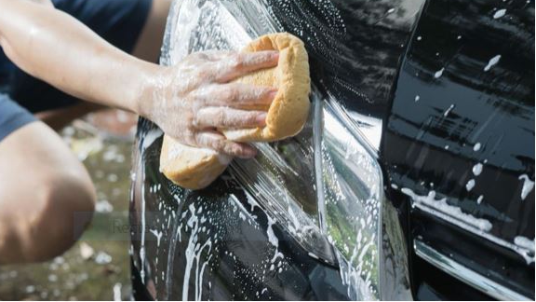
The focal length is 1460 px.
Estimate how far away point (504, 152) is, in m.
1.438
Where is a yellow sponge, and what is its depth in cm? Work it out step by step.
Pixel: (277, 115)
Edge pixels: (177, 184), (307, 59)
Size in the image = sqrt((307 - 177)^2 + (184 - 59)^2) = 180 px
Physical size: about 20.0 cm
Distance = focal length * physical size / size in the image = 1460 * 20.0 / 180 = 162.2 cm
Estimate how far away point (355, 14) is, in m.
1.626
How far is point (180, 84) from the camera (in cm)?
168.8
